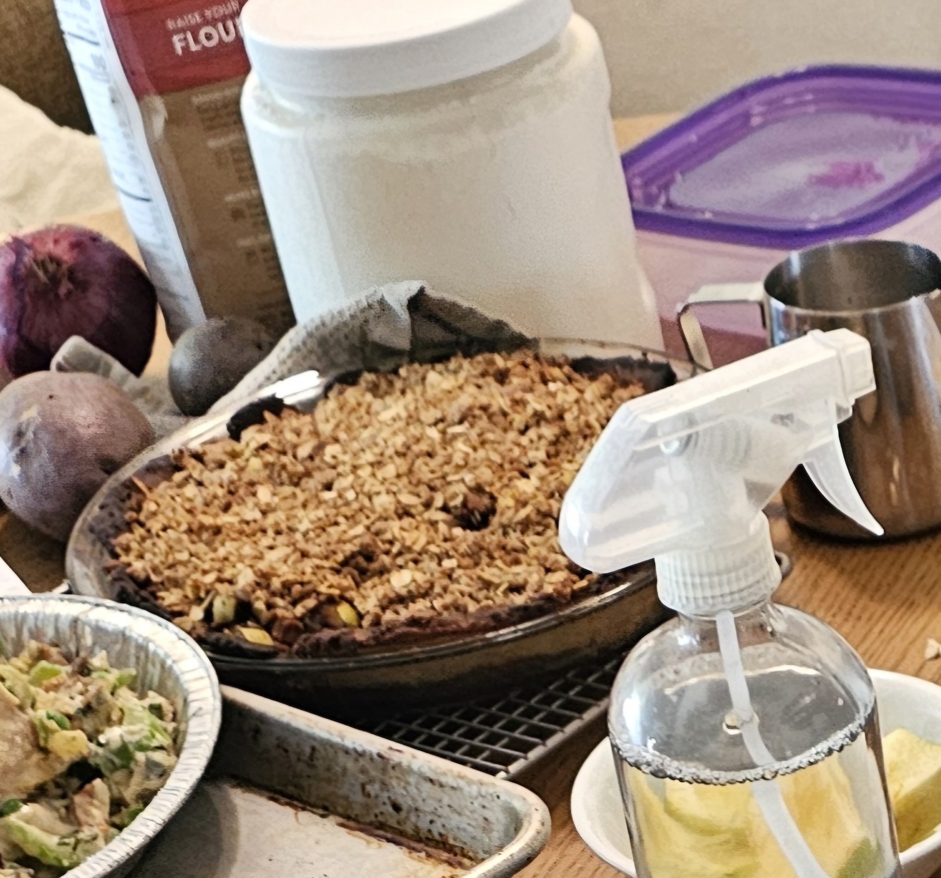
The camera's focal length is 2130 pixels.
depth from camera for the white spray trigger nozzle near (717, 462) Answer: Roughly 55.4 centimetres.
I'd like the distance from the camera to the oat crumble topping. Answer: Roughly 79.5 centimetres.
For this image, determine the depth of the spot at pixel (152, 619). Answer: Roughly 73.2 centimetres.
Compared with the spot at pixel (498, 124), is the spot at pixel (728, 581) farther from the camera? (yes/no) Answer: No.
